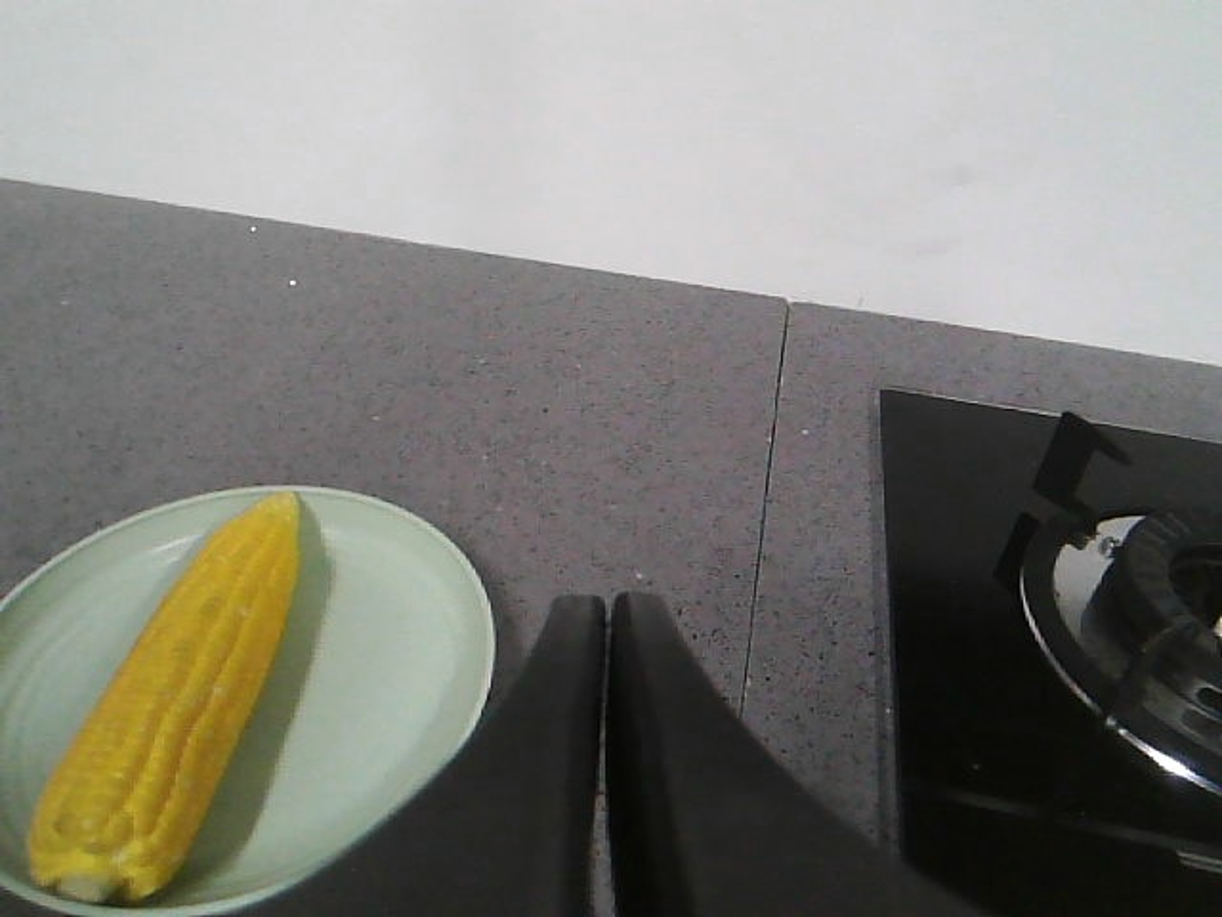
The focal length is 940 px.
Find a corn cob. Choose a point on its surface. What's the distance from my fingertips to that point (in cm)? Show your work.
Where the fingertips would meet: pixel (610, 663), depth: about 12.0 cm
Corn cob: pixel (125, 801), depth: about 28.7 cm
Forward = object depth - fingertip depth = 28.7 - 12.0 = 16.7 cm
Right of the fingertips: about -14.6 cm
Down from the fingertips: about 8.3 cm
Straight-line distance = sqrt(forward^2 + right^2 + down^2) = sqrt(16.7^2 + (-14.6)^2 + 8.3^2) = 23.7 cm
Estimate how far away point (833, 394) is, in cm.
58.0
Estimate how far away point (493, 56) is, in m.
0.613
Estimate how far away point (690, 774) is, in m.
0.077
